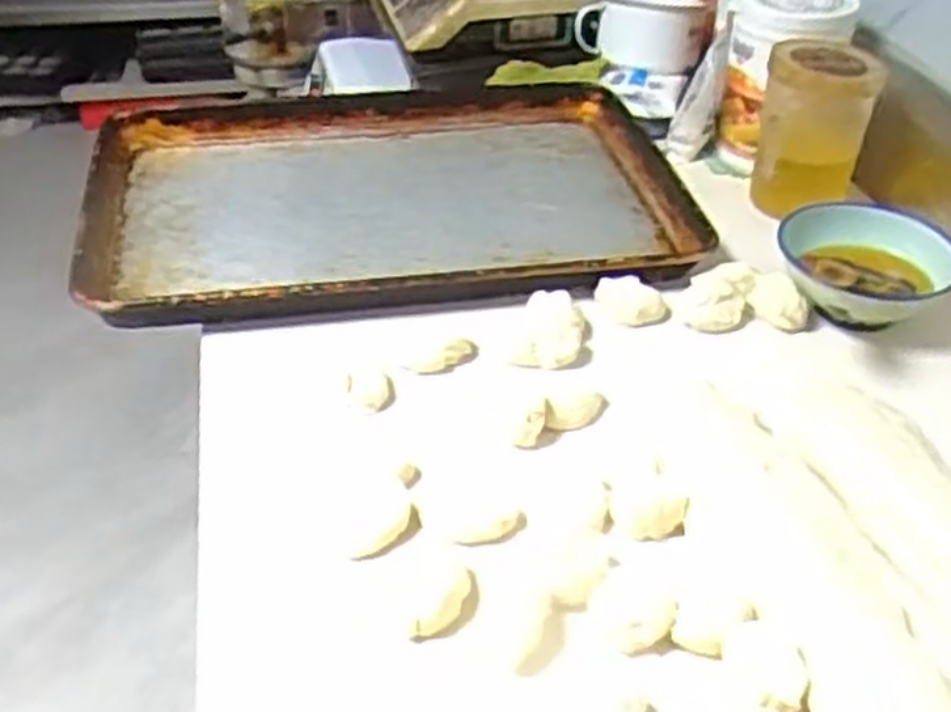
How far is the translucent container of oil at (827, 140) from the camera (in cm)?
104.3
